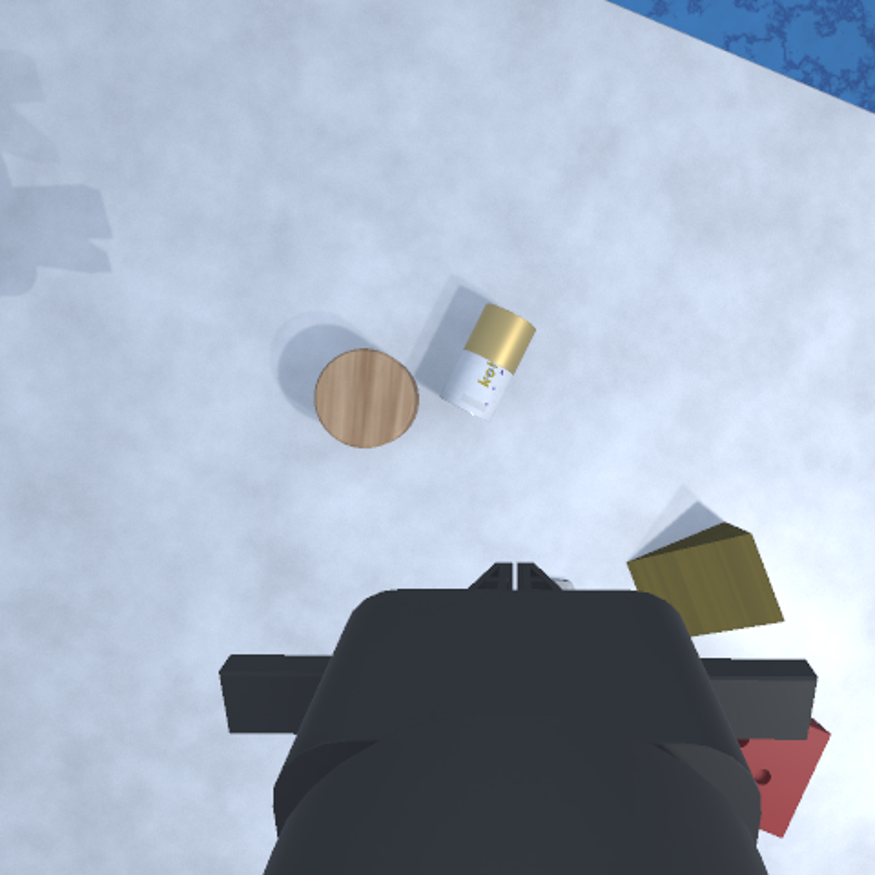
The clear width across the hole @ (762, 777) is 10 millimetres.
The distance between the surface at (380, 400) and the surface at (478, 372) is 57 millimetres.
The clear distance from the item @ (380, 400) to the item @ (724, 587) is 159 millimetres.
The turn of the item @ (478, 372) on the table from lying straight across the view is 63 degrees.
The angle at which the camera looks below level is 86 degrees.
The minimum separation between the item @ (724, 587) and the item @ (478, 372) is 125 millimetres.
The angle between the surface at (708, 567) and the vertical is 61 degrees.
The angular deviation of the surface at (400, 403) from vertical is 90 degrees.
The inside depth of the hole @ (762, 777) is 5 millimetres.
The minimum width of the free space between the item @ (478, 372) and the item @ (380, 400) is 13 millimetres.
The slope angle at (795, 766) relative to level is 0 degrees.
